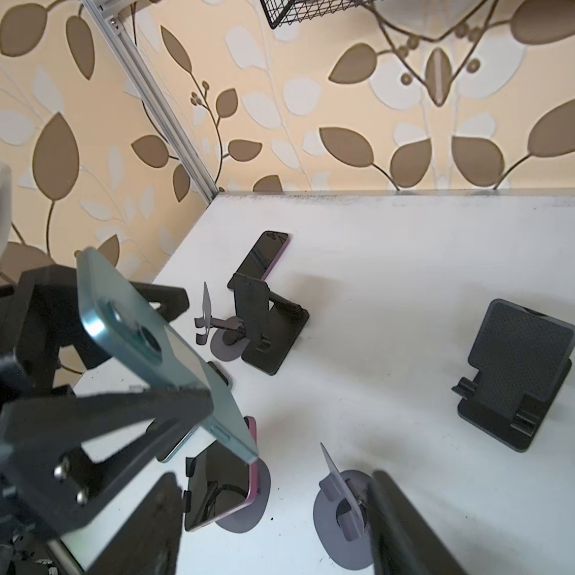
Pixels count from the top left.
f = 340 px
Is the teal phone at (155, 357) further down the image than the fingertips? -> Nope
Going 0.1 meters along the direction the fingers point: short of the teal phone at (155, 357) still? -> Nope
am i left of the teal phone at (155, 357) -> Nope
